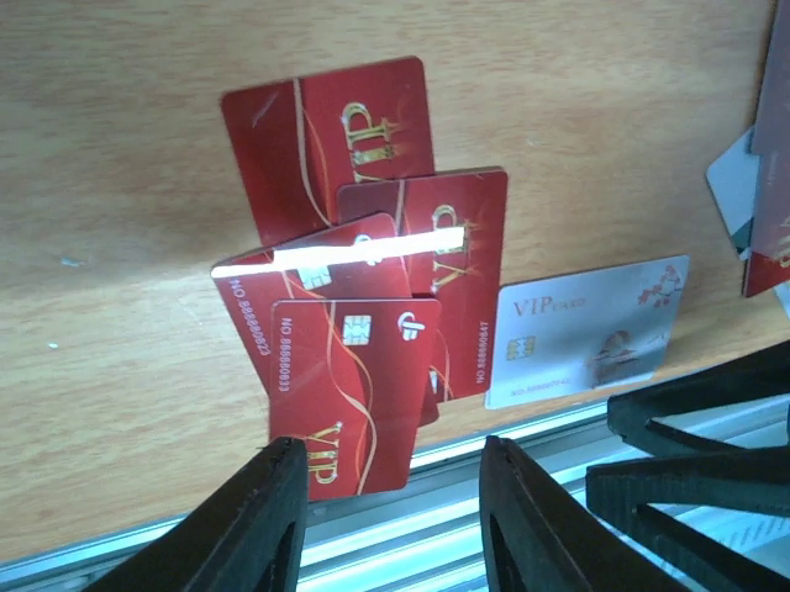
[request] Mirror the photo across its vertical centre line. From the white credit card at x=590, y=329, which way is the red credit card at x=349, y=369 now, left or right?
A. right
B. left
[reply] A.
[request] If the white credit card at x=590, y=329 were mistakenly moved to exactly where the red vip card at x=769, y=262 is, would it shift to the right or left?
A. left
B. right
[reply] B.
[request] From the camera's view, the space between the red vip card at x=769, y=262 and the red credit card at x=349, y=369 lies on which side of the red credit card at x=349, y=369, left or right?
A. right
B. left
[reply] A.
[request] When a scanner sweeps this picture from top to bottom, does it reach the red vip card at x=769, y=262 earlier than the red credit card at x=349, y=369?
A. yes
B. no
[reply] A.
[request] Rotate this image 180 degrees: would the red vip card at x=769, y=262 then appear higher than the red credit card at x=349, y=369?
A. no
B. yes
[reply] A.
